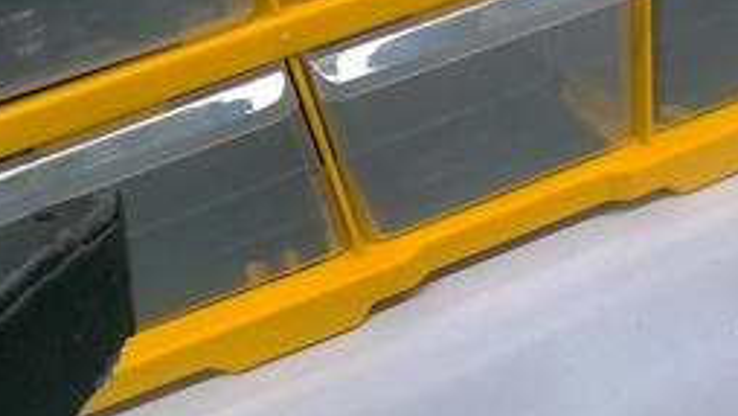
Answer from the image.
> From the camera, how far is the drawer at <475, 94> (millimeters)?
221 mm
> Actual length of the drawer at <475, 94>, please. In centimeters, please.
11.2 cm
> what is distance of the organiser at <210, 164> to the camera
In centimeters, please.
20.5 cm
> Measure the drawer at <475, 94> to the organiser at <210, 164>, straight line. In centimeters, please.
9.3 cm
